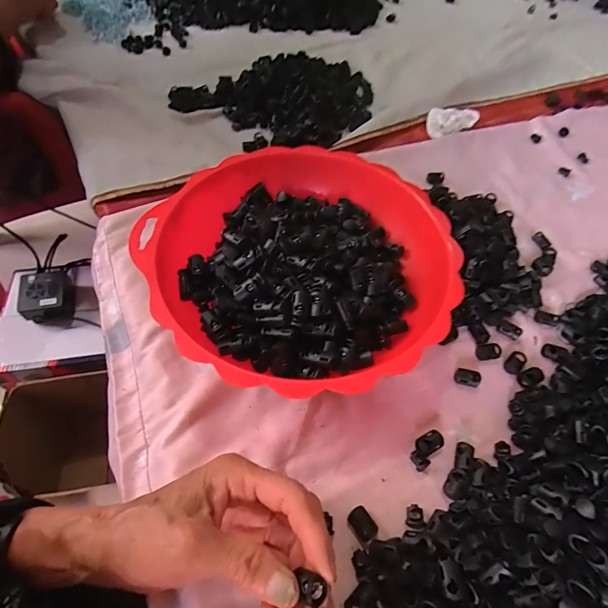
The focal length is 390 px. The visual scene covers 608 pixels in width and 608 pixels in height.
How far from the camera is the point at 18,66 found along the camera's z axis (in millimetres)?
532

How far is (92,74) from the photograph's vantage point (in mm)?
535

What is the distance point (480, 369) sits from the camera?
1.106ft

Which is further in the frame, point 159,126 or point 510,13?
point 510,13

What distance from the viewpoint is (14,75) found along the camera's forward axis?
0.530 m

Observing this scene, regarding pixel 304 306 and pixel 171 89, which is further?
pixel 171 89

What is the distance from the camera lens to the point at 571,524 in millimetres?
234

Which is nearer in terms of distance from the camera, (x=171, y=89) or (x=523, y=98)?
(x=171, y=89)

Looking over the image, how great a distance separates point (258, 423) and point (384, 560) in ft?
0.410

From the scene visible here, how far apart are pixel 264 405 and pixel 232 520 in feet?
0.304

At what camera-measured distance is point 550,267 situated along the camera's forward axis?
0.400 m

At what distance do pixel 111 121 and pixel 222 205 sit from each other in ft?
0.838

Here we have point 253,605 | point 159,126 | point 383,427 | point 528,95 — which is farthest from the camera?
point 528,95

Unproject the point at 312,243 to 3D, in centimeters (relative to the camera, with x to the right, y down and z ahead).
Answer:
(0.7, -5.1, 32.9)

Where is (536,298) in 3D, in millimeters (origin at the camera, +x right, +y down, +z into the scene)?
(222, -6, 372)

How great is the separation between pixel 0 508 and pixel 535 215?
553 mm

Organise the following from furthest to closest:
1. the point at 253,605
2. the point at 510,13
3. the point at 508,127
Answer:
the point at 510,13
the point at 508,127
the point at 253,605

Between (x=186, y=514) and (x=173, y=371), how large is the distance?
0.135m

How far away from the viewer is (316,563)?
0.653 feet

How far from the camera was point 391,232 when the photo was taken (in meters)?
0.380

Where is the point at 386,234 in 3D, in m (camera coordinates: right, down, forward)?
(0.081, -0.068, 0.381)

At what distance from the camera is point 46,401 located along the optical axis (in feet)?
2.124

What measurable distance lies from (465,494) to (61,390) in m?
0.636
